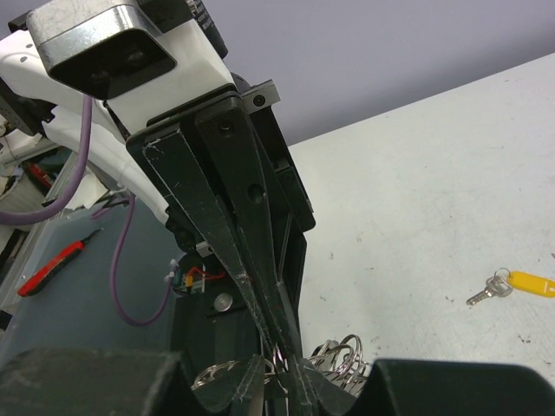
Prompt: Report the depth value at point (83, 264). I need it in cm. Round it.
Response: 68cm

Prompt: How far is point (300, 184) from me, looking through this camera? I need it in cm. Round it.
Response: 20cm

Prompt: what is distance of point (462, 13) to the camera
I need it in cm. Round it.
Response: 60cm

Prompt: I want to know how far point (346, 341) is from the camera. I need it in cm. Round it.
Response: 40cm

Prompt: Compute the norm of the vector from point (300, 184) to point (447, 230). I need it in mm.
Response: 338mm

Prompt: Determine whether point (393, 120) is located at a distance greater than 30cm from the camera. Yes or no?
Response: Yes

